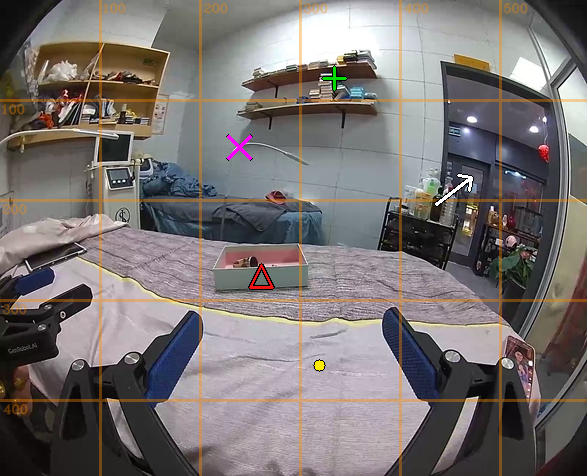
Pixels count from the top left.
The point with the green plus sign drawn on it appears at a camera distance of 1.27 m.
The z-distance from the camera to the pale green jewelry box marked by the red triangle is 0.45 m.
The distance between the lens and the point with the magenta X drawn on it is 1.97 m.
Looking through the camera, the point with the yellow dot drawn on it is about 0.24 m away.
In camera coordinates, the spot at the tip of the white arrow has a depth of 3.11 m.
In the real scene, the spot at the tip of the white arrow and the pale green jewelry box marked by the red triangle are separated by 4.55 m, point to point.
